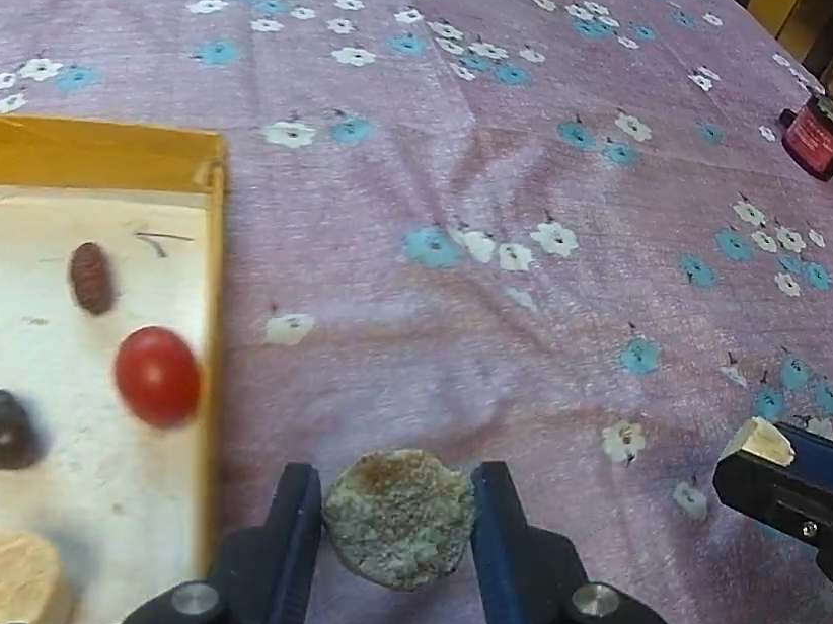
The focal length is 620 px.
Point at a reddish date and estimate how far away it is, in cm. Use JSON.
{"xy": [91, 278], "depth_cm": 21.1}
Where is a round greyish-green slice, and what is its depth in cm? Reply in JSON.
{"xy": [398, 519], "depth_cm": 11.1}
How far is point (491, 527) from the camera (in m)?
0.099
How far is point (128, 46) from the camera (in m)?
0.327
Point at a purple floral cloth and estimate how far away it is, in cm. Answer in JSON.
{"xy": [503, 187], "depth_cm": 30.7}
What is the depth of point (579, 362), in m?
0.255
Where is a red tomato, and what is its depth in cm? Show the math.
Location: (157, 377)
Edge pixels: (133, 333), (185, 424)
Span in pixels = sqrt((185 - 133)**2 + (424 - 333)**2) = 105 px
Physical span ~ 3.4 cm
Depth = focal length * physical span / span in pixels = 620 * 3.4 / 105 = 20.1 cm
